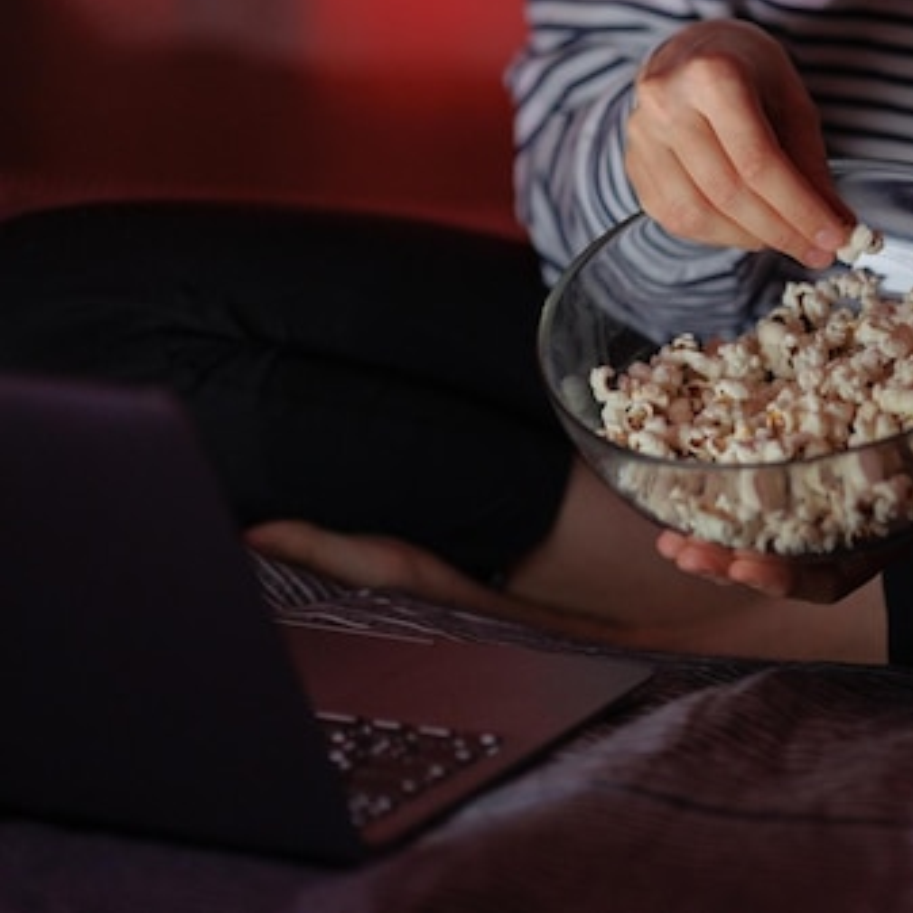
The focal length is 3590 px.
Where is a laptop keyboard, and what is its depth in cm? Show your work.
Pixel: (396, 759)
Endpoints: (334, 765), (499, 749)
Apparent span = √((499 − 334)² + (765 − 749)²) = 166 px
True span ≈ 6.8 cm
Depth = focal length × true span ÷ apparent span = 3590 × 6.8 ÷ 166 = 147.1 cm
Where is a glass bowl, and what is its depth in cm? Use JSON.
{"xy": [738, 296], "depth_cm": 168.8}
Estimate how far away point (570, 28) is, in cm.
194.3
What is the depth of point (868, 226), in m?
1.65
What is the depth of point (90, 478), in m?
1.31
